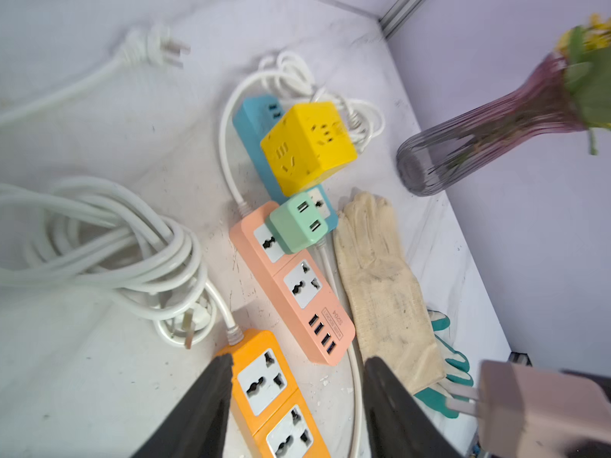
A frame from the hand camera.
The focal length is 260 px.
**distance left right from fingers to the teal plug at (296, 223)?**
Left by 0.4 centimeters

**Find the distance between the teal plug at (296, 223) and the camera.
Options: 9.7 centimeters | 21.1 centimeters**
21.1 centimeters

